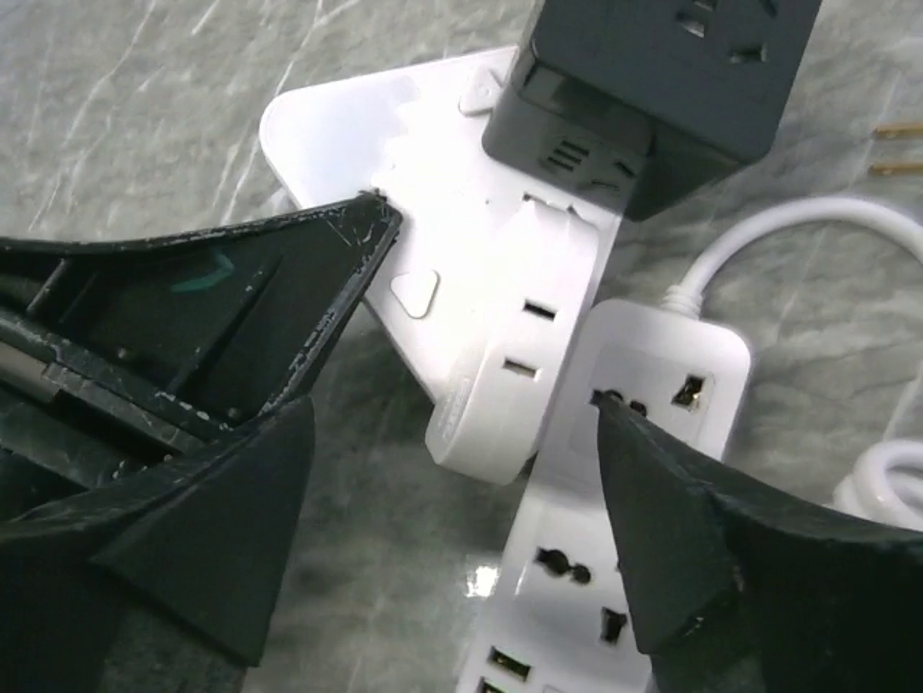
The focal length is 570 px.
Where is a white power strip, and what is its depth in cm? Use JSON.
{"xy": [555, 634], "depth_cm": 16.0}
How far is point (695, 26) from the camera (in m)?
0.124
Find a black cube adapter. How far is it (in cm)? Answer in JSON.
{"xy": [636, 101], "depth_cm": 12.0}
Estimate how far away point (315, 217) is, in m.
0.161
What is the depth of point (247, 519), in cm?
10.9
